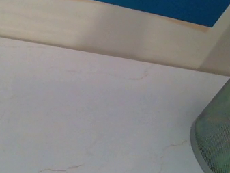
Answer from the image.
real distance the spot at pixel [214, 126] to the spot at pixel [74, 133]:
235 mm
the spot at pixel [159, 50] depth value:
662 mm
viewer distance to the spot at pixel [127, 69]:
629 mm
depth of the spot at pixel [3, 59]:
511 mm
larger camera distance the spot at pixel [155, 16] or the spot at pixel [74, 133]:
the spot at pixel [155, 16]
viewer distance to the spot at pixel [61, 148]:
433 mm
measured depth of the spot at pixel [214, 126]:
461 mm
measured distance the spot at pixel [3, 59] to the spot at pixel [155, 16]:
329 mm
